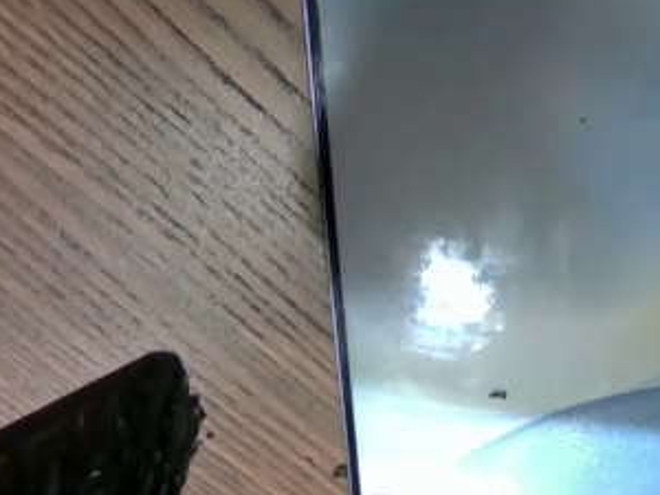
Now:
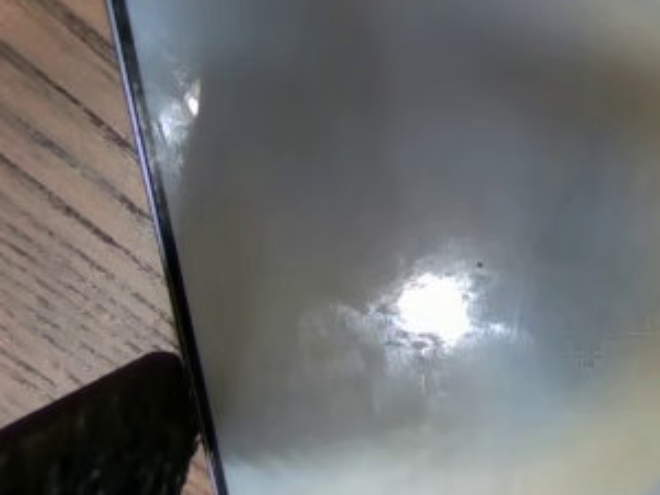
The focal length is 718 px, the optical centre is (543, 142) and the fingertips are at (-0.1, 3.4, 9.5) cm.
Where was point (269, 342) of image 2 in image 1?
[396, 189]
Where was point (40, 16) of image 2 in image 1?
out of view
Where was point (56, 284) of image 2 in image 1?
[208, 147]
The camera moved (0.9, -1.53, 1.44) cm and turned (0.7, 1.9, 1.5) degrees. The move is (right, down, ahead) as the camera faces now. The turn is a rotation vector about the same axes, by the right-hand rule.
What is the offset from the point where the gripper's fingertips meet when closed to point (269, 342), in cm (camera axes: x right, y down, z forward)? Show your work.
In image 1: (396, 189)
Lens distortion: small
Without the rotation = (396, 189) rotated by (-0.7, -1.9, -1.5) degrees = (372, 202)
Disparity in y = 202 − 342 = -140 px
Pixels from centre = 202 − 142 = 60 px
Depth = (focal length × move down − pixels from centre × move ahead) ÷ disparity = (718 × (-1.53) − 60 × 1.44) ÷ (-140) = (-1098.54 − 86.4) ÷ (-140) = -1184.94 ÷ (-140) = 8.5 cm
Right of the camera = (x − centre x) × depth ÷ focal length = (269 − 543) × 8.5 ÷ 718 = -3.2 cm
Down from the camera = (y − centre y) × depth ÷ focal length = (342 − 142) × 8.5 ÷ 718 = 2.4 cm
From the fingertips = (right, down, depth) − fingertips = (-3.2, 2.4, 8.5) − (-0.1, 3.4, 9.5) = (-3.1, -1.0, -1.0) cm
Would closing now pinch that exact spot? maybe
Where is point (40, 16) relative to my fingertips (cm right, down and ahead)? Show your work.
In image 1: out of view, so can't triangulate
Depth ≈ 7.7 cm
Right of the camera = (x − centre x) × depth ÷ focal length = (40 − 543) × 7.7 ÷ 718 = -5.4 cm
Down from the camera = (y − centre y) × depth ÷ focal length = (16 − 142) × 7.7 ÷ 718 = -1.4 cm
From the fingertips = (right, down, depth) − fingertips = (-5.4, -1.4, 7.7) − (-0.1, 3.4, 9.5) = (-5.3, -4.8, -1.8) cm
Would closing now pinch that exact spot? no
